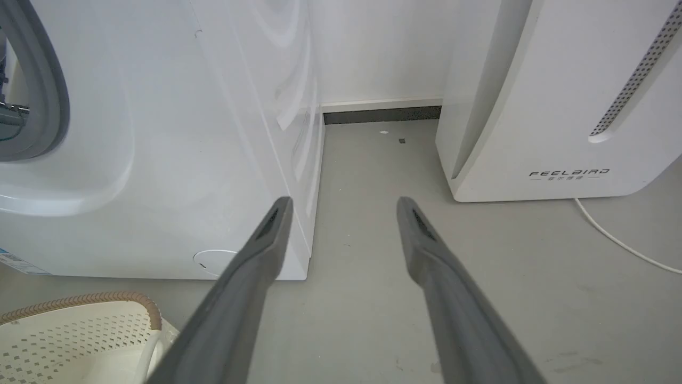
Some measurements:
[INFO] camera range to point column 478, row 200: 56 cm
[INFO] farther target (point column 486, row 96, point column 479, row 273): point column 479, row 273
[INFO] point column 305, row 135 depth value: 51 cm
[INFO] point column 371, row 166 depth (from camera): 69 cm
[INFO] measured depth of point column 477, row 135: 46 cm
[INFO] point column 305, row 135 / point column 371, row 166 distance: 24 cm
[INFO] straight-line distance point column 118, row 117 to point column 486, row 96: 47 cm
